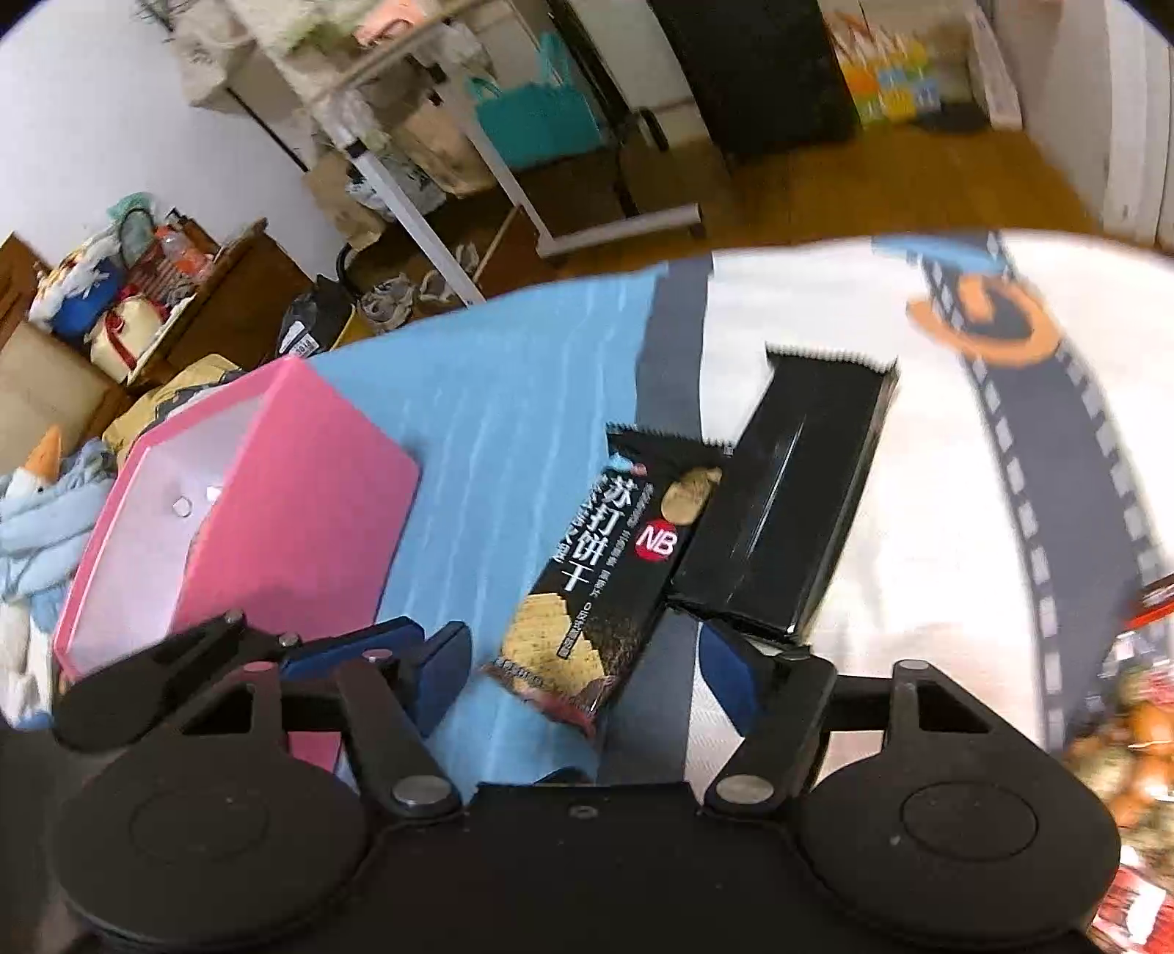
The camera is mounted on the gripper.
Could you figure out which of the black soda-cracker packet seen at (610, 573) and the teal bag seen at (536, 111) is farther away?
teal bag
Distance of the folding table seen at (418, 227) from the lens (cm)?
74.8
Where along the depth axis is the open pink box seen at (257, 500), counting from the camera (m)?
0.212
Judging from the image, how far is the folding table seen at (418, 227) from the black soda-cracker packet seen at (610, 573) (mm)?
765
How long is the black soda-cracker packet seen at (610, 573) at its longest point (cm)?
12.2
